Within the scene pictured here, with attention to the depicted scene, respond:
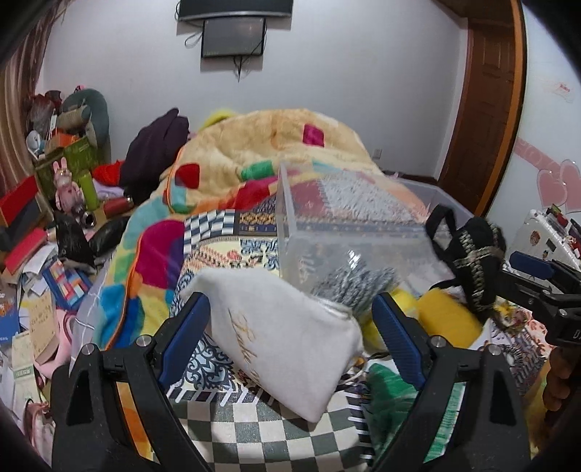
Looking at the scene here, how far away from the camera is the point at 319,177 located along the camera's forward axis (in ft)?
0.944

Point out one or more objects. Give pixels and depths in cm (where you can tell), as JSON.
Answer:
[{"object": "white pouch", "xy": [279, 337], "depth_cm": 10.5}, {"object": "clear plastic bin", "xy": [348, 233]}, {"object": "yellow sponge", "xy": [450, 320], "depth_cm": 13.2}, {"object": "green glove", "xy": [403, 403], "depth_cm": 8.8}, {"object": "yellow quilt", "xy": [276, 144], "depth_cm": 69.5}]

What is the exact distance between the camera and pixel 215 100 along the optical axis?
124.0 cm

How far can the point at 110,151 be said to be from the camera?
1.197 m

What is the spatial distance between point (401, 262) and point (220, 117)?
1.518 meters

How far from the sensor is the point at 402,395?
95 millimetres

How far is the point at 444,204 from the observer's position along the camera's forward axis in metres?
0.279

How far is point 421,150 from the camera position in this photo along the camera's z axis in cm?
182.1

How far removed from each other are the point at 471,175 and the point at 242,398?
90.57 inches

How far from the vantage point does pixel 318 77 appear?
1.272m

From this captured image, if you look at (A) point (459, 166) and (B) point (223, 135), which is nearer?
(B) point (223, 135)

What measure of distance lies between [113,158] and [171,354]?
6.176 ft

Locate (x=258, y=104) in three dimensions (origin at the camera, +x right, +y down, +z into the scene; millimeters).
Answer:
(-226, -890, 1328)

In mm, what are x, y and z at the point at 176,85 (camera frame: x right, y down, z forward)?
(-758, -986, 1090)

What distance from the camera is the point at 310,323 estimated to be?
109mm

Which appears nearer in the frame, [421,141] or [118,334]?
[118,334]

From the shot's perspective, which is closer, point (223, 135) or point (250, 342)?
point (250, 342)

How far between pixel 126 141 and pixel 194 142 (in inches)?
42.24
